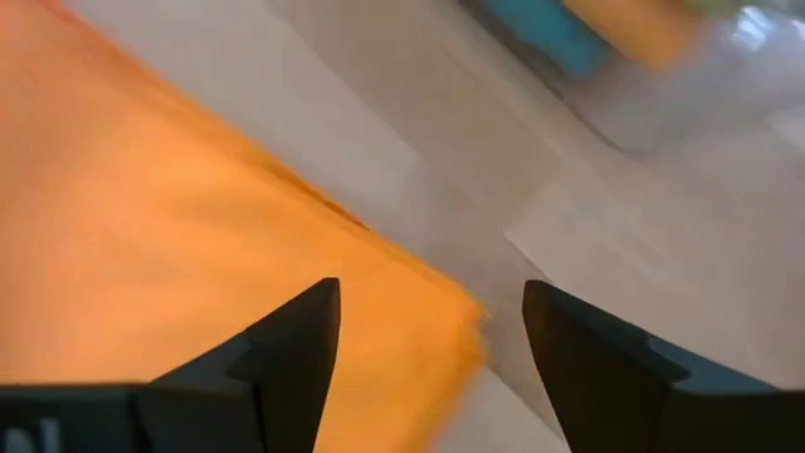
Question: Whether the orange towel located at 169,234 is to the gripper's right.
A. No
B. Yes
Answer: A

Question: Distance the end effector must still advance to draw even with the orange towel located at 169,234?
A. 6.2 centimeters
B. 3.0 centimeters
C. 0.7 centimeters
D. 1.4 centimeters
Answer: A

